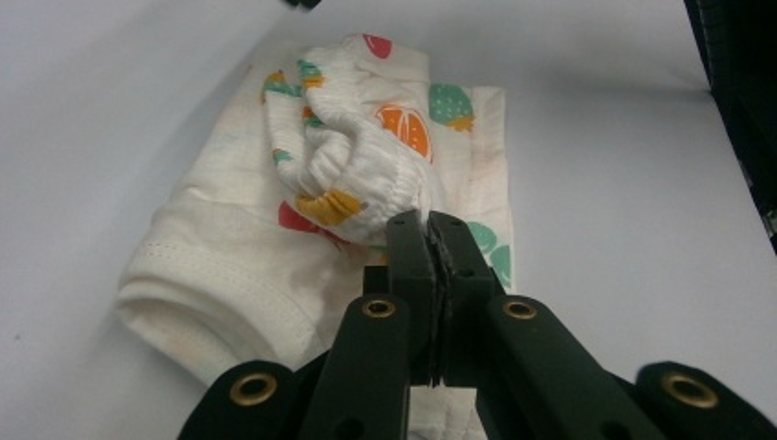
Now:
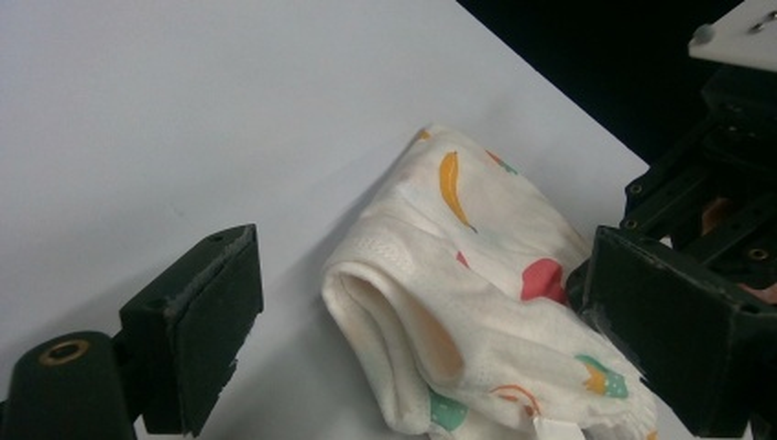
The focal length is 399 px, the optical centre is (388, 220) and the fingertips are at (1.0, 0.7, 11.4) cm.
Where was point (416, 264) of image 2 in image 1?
[209, 250]
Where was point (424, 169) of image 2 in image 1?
[236, 108]
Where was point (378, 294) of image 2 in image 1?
[175, 304]
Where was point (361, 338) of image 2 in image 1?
[191, 356]
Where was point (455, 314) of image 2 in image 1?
[262, 298]
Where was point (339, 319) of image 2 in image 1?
[161, 346]
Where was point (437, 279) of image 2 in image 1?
[239, 259]
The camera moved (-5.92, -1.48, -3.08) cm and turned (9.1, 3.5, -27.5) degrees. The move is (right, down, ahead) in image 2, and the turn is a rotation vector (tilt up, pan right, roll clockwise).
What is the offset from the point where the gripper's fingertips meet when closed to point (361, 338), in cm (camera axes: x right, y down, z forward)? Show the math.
In image 1: (191, 356)
Lens distortion: small
Corrected for the turn = (191, 356) rotated by (-9.1, -3.5, 27.5) degrees = (89, 310)
Disparity in x = 89 − 361 = -272 px
Pixels from centre = 89 − 388 = -299 px
Depth = (focal length × move right − pixels from centre × move ahead) ÷ disparity = (399 × (-5.92) − (-299) × (-3.08)) ÷ (-272) = (-2362.08 − 920.92) ÷ (-272) = -3283 ÷ (-272) = 12.1 cm
Right of the camera = (x − centre x) × depth ÷ focal length = (361 − 388) × 12.1 ÷ 399 = -0.8 cm
Down from the camera = (y − centre y) × depth ÷ focal length = (338 − 220) × 12.1 ÷ 399 = 3.6 cm
From the fingertips = (right, down, depth) − fingertips = (-0.8, 3.6, 12.1) − (1.0, 0.7, 11.4) = (-1.8, 2.9, 0.7) cm
Would closing now pinch that exact spot? no
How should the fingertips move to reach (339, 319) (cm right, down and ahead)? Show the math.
In image 1: (161, 346)
Lens distortion: small
Corrected for the turn = (161, 346) rotated by (-9.1, -3.5, 27.5) degrees = (66, 285)
Disparity in x = 66 − 339 = -273 px
Pixels from centre = 66 − 388 = -322 px
Depth = (focal length × move right − pixels from centre × move ahead) ÷ disparity = (399 × (-5.92) − (-322) × (-3.08)) ÷ (-273) = (-2362.08 − 991.76) ÷ (-273) = -3353.84 ÷ (-273) = 12.3 cm
Right of the camera = (x − centre x) × depth ÷ focal length = (339 − 388) × 12.3 ÷ 399 = -1.5 cm
Down from the camera = (y − centre y) × depth ÷ focal length = (319 − 220) × 12.3 ÷ 399 = 3.1 cm
From the fingertips = (right, down, depth) − fingertips = (-1.5, 3.1, 12.3) − (1.0, 0.7, 11.4) = (-2.5, 2.4, 0.9) cm
Would closing now pinch that exact spot? no
